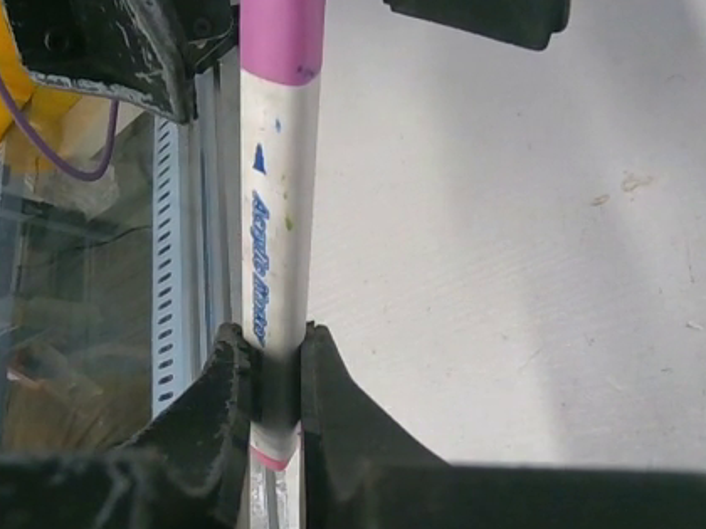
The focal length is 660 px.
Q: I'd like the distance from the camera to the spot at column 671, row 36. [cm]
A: The camera is 26.2 cm from the spot at column 671, row 36.
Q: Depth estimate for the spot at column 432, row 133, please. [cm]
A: Somewhere near 32.8 cm.
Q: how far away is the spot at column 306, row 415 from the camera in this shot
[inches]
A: Maybe 3.7 in.
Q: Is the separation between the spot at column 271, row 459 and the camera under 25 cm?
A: Yep.
